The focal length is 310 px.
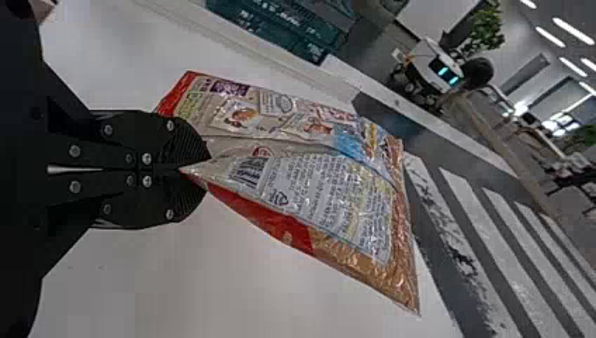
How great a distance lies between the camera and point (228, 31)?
1.991ft

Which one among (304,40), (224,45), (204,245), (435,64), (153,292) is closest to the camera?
(153,292)

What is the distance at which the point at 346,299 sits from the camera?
38.4 cm

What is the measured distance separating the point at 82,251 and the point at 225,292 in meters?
0.128

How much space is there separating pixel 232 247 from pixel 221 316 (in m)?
0.073

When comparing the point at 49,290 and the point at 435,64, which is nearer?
the point at 49,290

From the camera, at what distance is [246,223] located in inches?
14.39

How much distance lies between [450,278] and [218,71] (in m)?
2.132

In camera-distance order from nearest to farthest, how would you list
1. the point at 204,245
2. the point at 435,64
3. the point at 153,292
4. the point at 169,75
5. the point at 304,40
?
the point at 153,292 → the point at 204,245 → the point at 169,75 → the point at 304,40 → the point at 435,64

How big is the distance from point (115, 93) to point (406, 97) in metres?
4.684

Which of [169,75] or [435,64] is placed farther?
[435,64]

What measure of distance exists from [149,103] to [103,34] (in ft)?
0.430

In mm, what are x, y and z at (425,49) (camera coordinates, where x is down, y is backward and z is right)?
(-1648, -4256, 1715)

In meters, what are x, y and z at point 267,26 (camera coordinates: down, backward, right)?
(-0.318, -0.684, -0.079)

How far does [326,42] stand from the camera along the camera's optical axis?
2.522 ft

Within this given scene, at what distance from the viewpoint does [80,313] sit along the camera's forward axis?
222 millimetres

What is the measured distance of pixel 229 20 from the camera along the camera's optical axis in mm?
646

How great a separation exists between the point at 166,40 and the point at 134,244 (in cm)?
37.3

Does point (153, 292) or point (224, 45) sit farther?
point (224, 45)

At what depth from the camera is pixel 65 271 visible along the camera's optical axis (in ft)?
0.760

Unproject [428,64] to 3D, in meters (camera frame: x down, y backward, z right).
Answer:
(-1.463, -4.293, 1.769)

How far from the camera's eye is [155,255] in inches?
11.00

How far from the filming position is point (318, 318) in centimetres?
34.2
